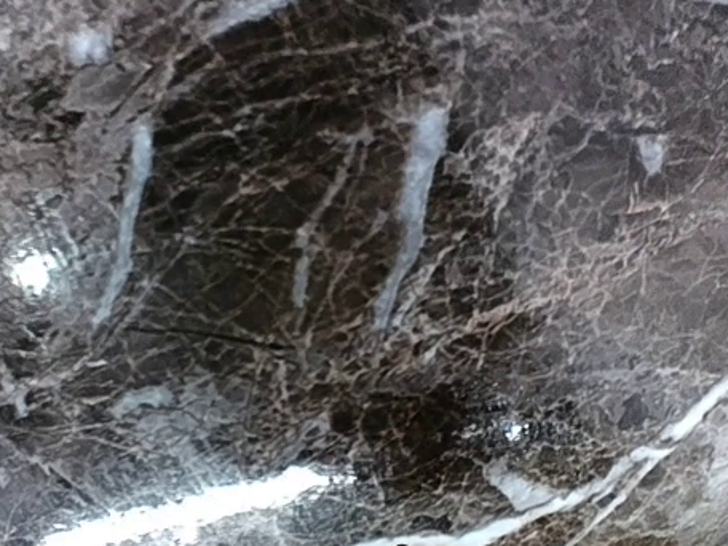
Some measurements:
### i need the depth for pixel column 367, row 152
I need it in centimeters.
9.7 cm

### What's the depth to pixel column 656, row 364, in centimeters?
10.9 cm

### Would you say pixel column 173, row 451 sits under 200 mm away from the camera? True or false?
true

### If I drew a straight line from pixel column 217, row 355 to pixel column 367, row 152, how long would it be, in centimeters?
4.8 cm

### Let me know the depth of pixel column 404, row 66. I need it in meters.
0.095 m

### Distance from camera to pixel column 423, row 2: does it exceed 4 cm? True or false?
true

